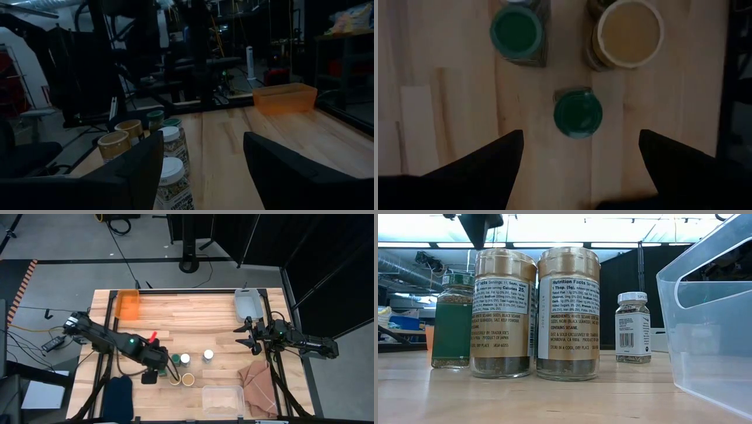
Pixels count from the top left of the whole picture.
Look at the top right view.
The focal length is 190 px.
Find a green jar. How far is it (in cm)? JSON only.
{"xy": [577, 113], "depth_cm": 16.8}
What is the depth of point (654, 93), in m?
0.280
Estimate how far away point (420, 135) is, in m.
0.277
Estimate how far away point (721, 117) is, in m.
0.289
